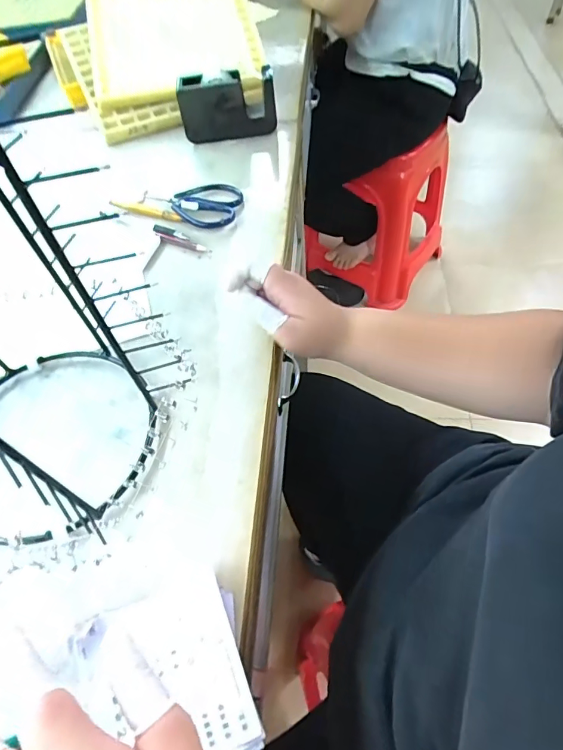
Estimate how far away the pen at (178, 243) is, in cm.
52.0
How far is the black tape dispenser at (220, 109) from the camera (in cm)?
62.3
